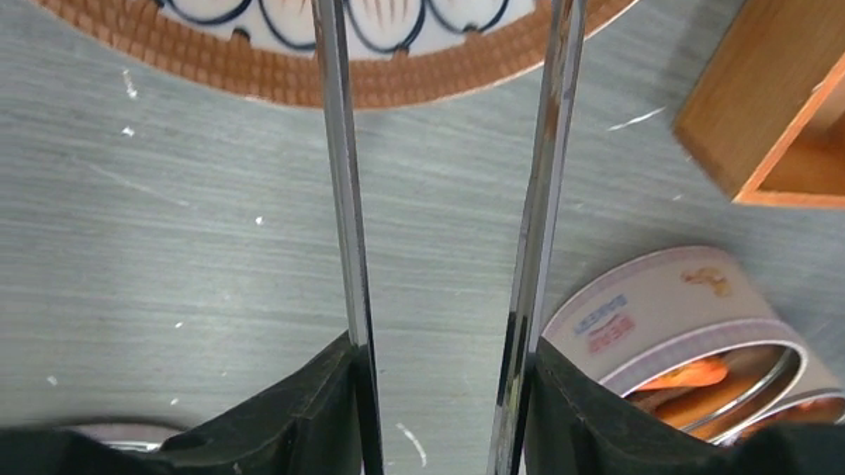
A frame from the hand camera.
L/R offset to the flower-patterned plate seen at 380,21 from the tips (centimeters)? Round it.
Roughly 2 cm to the left.

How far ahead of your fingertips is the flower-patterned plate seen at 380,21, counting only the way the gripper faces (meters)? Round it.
Something like 0.07 m.

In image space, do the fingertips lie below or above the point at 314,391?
The fingertips appear above the point at 314,391 in the picture.

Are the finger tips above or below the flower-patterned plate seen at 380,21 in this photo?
In the photo, the finger tips are below the flower-patterned plate seen at 380,21.

